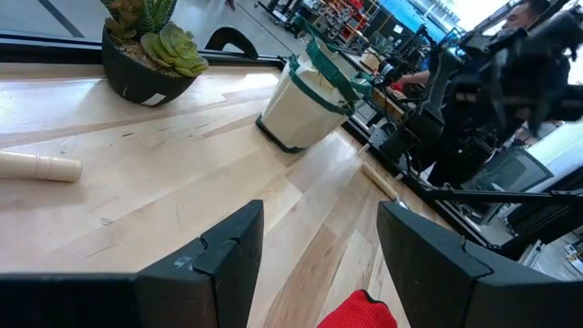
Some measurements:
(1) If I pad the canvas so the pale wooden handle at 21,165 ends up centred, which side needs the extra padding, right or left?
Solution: left
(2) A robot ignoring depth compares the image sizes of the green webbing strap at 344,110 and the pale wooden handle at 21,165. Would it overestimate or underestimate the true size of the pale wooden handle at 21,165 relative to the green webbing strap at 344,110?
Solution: overestimate
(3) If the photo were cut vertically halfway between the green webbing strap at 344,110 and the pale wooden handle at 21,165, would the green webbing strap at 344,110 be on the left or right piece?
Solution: right
